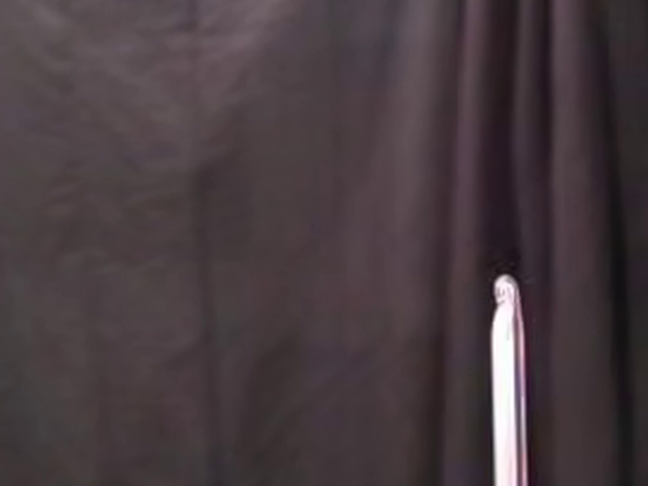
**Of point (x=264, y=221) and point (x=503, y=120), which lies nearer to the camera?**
Point (x=503, y=120).

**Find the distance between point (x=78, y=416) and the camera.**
137 centimetres.

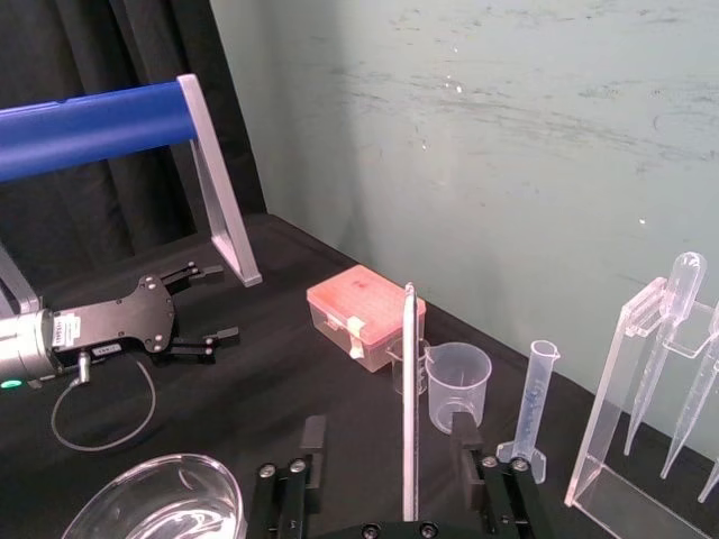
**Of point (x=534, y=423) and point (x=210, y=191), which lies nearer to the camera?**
Point (x=534, y=423).

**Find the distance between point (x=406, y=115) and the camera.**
84 centimetres.

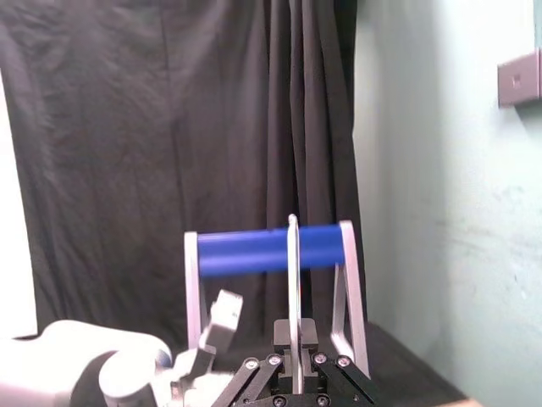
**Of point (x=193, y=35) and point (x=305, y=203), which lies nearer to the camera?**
Point (x=305, y=203).

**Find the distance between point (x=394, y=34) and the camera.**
108 centimetres.

